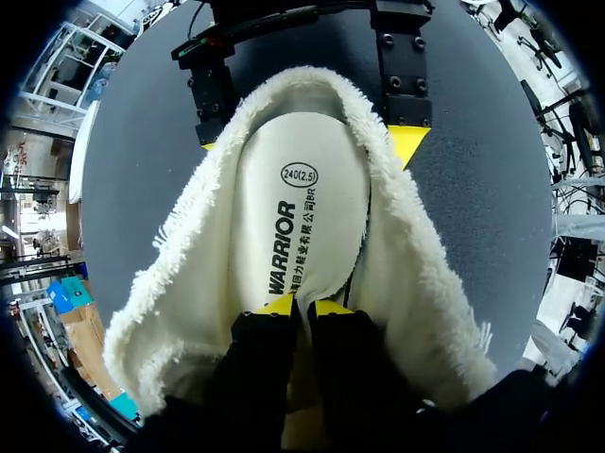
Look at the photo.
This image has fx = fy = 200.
### Can you estimate how far the spot at pixel x=189, y=157 is from the spot at pixel x=167, y=114? (Unit: cm)
It's about 6.7 cm.

### Who's farther from the camera here, the spot at pixel x=460, y=244 or the spot at pixel x=189, y=157?
The more distant is the spot at pixel x=189, y=157.

### Using depth, how far is the spot at pixel x=445, y=164 from the spot at pixel x=472, y=204? (Unit: cm)
Around 3.2 cm, point to point.

### How do the spot at pixel x=167, y=114 and the spot at pixel x=197, y=127 compare, which is closer to the camera?
The spot at pixel x=197, y=127, by the look of it.

### What distance is the spot at pixel x=472, y=204 from the camera at? (Unit: cm)
The camera is 9.4 cm from the spot at pixel x=472, y=204.

### From where this photo was taken, how far away is the spot at pixel x=445, y=164? (Unit: cm)
Estimated at 9.8 cm.

### How far does the camera sit from the spot at pixel x=265, y=282? (Unit: cm)
9.7 cm, roughly.

